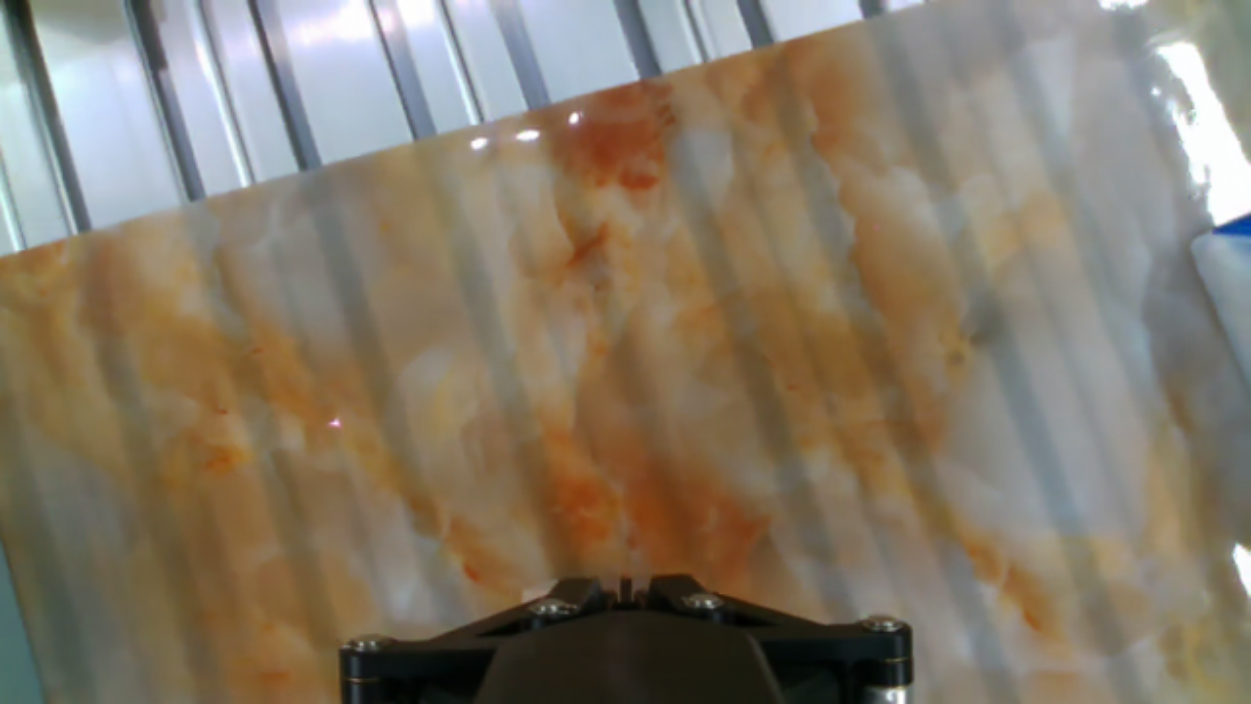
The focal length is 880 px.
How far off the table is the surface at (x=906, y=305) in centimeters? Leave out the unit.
0.0

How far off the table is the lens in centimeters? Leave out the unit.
29.4

